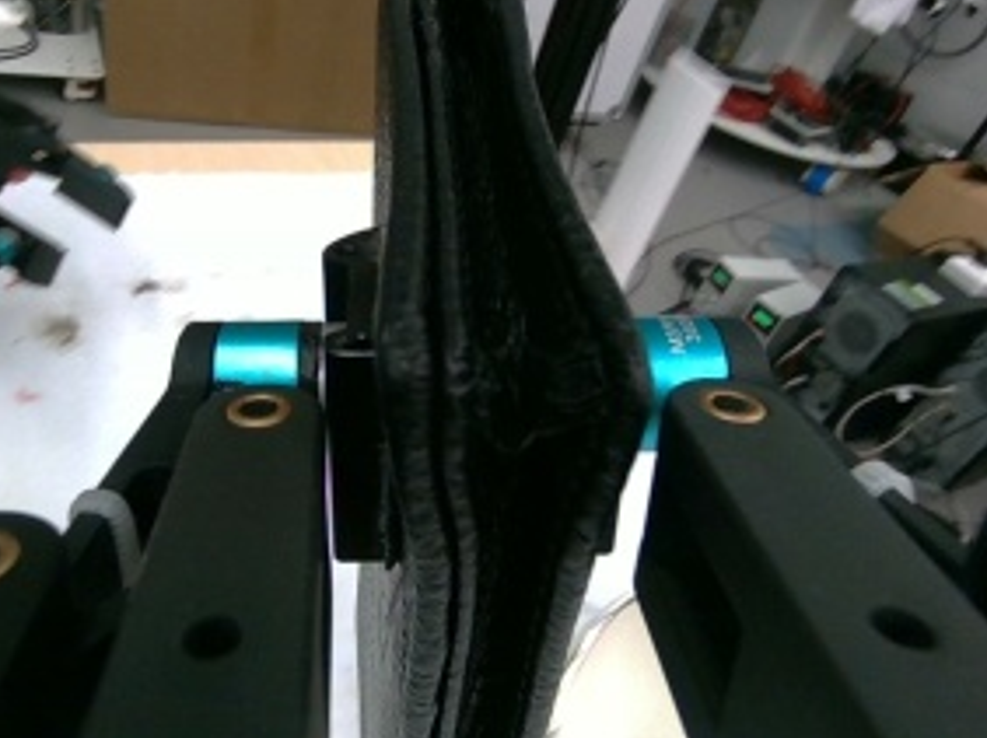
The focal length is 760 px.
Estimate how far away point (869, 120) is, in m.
2.964
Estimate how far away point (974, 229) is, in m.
2.272
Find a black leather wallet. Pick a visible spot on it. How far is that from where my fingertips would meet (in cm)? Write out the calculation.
Where the fingertips would meet: pixel (451, 379), depth ≈ 11.2 cm
Black leather wallet: pixel (509, 355), depth ≈ 7.5 cm
Forward = object depth − fingertip depth = 7.5 − 11.2 = -3.7 cm
Right of the fingertips ≈ 0.3 cm
Down from the fingertips ≈ -0.5 cm
Distance = √(forward² + right² + down²) = √((-3.7)² + 0.3² + (-0.5)²) = 3.7 cm
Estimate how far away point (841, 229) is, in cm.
256.9
